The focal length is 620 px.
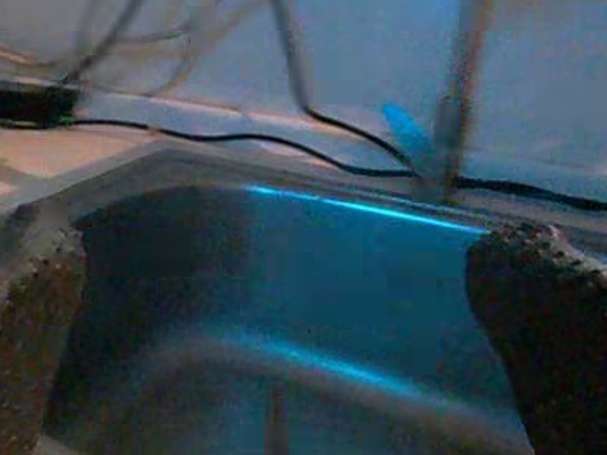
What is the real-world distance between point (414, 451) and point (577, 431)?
1.521 feet

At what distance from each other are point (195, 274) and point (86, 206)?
13.3cm

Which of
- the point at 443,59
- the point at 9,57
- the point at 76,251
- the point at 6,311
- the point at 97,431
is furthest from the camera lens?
the point at 9,57

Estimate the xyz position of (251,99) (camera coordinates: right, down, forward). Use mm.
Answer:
(-55, -132, 621)

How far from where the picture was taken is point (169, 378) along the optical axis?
53.8 centimetres

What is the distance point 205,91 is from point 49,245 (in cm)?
57.3

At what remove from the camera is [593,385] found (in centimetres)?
7.9

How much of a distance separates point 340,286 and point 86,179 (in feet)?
0.784

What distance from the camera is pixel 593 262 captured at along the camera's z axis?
8.3cm

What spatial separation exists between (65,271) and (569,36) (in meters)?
0.526

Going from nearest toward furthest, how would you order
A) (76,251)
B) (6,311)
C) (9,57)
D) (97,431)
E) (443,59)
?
(6,311)
(76,251)
(97,431)
(443,59)
(9,57)

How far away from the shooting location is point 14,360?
0.235ft

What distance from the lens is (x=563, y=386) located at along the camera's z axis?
0.085 metres

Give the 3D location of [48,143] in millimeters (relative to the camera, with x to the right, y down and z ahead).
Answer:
(-252, -83, 581)

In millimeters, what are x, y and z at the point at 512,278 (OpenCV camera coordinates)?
(31, 7, 96)

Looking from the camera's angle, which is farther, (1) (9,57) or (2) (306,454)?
(1) (9,57)

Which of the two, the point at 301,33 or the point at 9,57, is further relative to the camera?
the point at 9,57

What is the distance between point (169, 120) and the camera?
2.117ft

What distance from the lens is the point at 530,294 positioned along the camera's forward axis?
0.091 meters

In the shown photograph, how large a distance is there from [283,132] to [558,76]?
0.251 m

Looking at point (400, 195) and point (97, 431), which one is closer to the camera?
point (97, 431)

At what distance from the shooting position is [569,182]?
565 millimetres

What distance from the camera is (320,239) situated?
1.798 feet
